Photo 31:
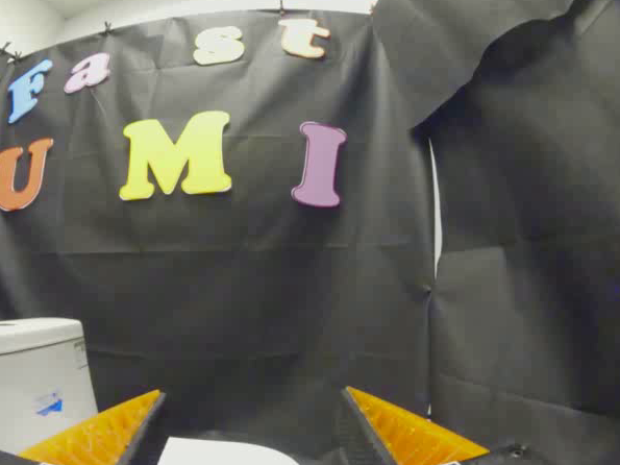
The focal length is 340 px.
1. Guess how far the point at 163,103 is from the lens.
I'd say 1075 millimetres.
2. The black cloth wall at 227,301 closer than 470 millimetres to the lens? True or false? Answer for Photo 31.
False.
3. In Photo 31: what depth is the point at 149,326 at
997 millimetres from the camera.
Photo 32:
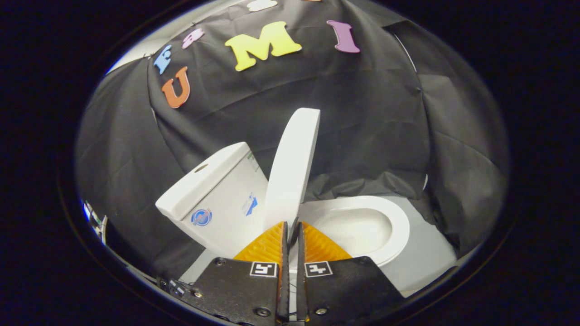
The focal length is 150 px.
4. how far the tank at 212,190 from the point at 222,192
Somewhere around 33 millimetres.
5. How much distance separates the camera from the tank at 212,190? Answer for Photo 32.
I'd estimate 306 millimetres.
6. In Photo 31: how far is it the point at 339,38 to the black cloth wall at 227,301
~1254 millimetres
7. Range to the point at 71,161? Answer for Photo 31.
That's 1030 millimetres.
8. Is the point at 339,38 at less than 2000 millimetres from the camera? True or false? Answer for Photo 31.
True.
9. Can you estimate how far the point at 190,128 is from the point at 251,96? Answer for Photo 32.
About 586 millimetres apart.
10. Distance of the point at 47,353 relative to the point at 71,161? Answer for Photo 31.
Estimated: 930 millimetres.
